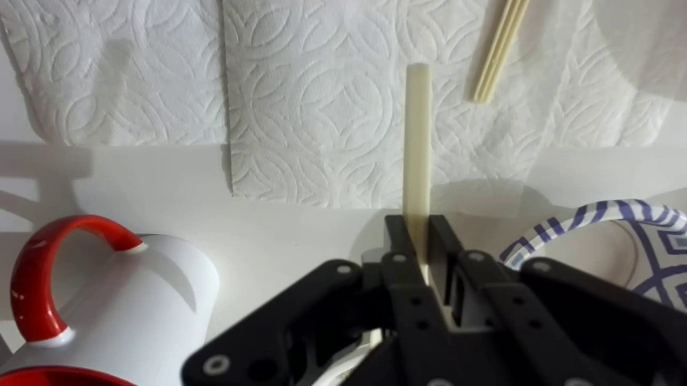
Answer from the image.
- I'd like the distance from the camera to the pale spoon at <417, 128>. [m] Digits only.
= 0.157
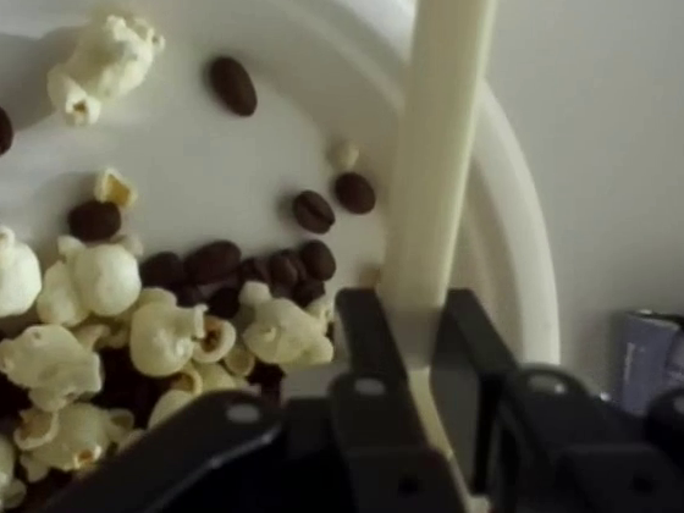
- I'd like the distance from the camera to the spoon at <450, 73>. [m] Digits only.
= 0.139
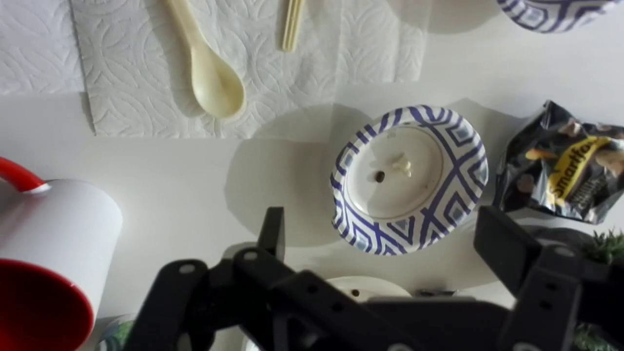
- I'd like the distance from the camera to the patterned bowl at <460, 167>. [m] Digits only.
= 0.334
